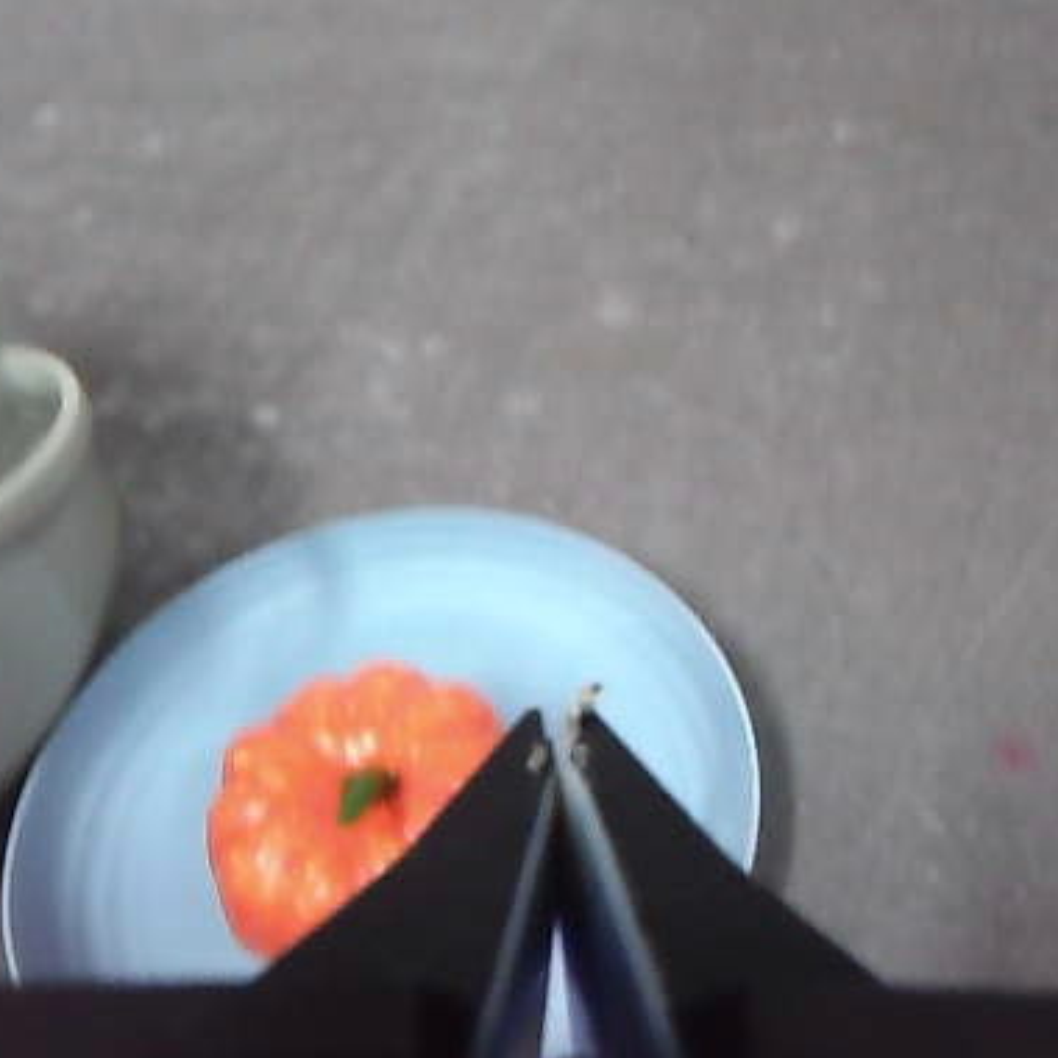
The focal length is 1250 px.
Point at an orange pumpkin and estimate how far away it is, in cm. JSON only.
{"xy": [343, 780], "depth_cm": 29.7}
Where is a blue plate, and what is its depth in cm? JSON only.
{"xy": [510, 602], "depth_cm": 39.5}
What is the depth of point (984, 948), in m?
0.31
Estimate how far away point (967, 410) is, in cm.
44.3
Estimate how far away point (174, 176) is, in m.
0.62
